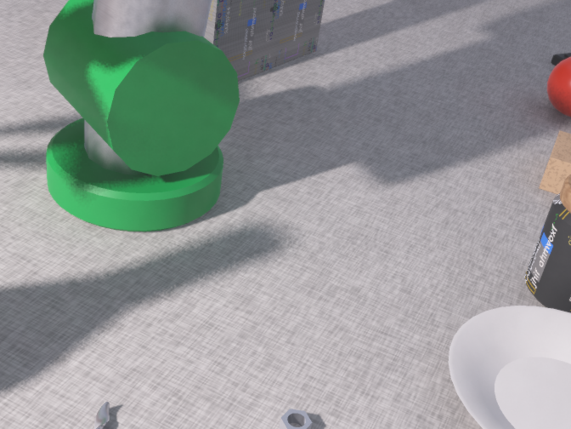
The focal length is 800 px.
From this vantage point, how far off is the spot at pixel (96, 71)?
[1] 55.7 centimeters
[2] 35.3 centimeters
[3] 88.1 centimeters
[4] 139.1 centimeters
[1]
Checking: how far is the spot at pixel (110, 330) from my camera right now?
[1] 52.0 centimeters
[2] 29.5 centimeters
[1]
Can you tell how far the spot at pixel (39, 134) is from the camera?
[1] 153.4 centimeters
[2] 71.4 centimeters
[2]
